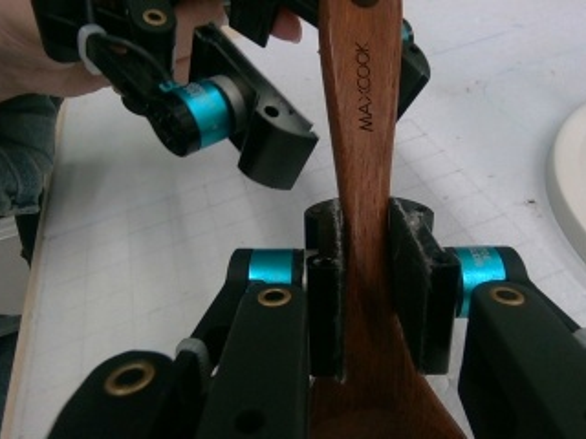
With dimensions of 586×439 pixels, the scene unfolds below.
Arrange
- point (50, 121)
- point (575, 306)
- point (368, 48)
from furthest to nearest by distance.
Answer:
point (50, 121) → point (575, 306) → point (368, 48)

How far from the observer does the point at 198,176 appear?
0.858 feet

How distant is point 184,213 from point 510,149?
7.77 inches

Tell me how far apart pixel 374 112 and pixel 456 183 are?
5.61 inches

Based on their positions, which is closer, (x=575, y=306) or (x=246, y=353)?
(x=246, y=353)

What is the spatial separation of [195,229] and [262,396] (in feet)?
0.62

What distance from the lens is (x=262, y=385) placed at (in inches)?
1.93

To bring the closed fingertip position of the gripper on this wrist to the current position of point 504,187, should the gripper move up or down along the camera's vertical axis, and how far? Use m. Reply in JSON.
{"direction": "up", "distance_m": 0.024}

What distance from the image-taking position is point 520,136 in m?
0.23

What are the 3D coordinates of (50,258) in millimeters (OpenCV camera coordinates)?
(-136, 22, 234)

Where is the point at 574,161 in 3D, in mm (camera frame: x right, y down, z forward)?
(148, -30, 197)

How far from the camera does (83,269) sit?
224mm

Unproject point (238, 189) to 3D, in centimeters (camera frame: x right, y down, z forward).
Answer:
(-3.2, -1.8, 24.5)

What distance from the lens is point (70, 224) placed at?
0.25 metres

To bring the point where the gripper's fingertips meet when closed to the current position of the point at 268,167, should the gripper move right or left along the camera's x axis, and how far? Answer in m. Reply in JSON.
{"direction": "left", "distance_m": 0.023}

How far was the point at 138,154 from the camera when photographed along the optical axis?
0.29 m

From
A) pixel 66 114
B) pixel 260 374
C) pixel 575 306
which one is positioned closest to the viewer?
pixel 260 374

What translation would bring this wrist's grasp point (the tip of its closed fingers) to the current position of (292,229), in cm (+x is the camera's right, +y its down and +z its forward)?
(-1.8, -0.1, 10.4)

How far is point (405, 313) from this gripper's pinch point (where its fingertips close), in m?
0.03

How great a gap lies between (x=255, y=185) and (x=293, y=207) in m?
0.03

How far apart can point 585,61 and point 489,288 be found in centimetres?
30.7

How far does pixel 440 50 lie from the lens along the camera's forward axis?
321 mm

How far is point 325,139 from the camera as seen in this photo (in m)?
0.26

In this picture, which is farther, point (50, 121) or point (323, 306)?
point (50, 121)

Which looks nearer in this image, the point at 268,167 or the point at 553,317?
the point at 553,317

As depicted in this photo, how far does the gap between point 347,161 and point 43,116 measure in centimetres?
23.1

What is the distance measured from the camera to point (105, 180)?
0.28 metres
